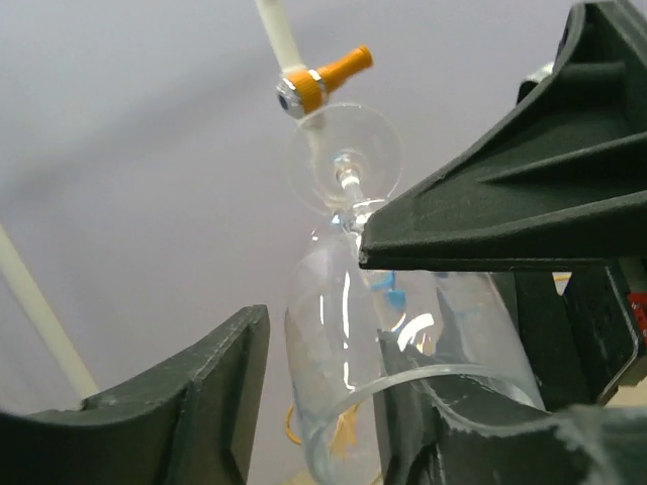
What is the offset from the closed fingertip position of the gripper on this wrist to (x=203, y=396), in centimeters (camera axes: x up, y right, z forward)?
(-0.6, -2.2, -6.0)

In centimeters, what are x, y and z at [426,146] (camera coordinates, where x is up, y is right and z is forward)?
(16.8, 18.0, 75.4)

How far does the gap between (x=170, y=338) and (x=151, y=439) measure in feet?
2.31

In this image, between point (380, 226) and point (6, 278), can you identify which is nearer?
point (380, 226)

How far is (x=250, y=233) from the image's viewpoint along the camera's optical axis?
71.4 centimetres

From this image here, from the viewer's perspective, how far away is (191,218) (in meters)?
0.69

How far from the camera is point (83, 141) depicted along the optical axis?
2.089 feet

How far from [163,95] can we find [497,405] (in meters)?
0.68

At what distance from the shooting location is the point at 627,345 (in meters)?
0.13

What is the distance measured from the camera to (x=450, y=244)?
10.4 centimetres

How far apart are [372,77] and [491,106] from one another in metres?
0.23

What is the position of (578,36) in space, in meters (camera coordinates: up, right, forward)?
(0.066, 0.082, 0.136)

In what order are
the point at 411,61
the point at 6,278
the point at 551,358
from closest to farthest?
the point at 551,358, the point at 6,278, the point at 411,61

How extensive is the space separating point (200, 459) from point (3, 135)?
27.47 inches

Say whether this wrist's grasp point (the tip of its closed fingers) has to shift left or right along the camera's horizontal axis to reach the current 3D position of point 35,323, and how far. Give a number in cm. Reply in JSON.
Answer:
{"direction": "left", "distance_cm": 35.7}

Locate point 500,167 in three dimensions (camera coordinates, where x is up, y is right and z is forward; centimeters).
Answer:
(2.1, 4.9, 11.9)

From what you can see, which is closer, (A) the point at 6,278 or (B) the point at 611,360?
(B) the point at 611,360

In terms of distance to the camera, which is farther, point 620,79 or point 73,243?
point 73,243

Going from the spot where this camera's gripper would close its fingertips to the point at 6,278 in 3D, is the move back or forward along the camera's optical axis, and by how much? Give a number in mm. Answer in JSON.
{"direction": "forward", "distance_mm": 385}

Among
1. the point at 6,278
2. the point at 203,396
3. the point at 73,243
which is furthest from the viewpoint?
the point at 73,243

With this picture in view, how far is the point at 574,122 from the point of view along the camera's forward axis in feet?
0.41

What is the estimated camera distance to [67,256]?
662mm

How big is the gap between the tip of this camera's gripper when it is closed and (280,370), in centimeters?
65.8

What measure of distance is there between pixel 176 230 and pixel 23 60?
0.991ft

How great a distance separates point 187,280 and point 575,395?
0.64m

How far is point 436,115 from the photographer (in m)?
0.75

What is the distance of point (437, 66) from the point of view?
2.402 feet
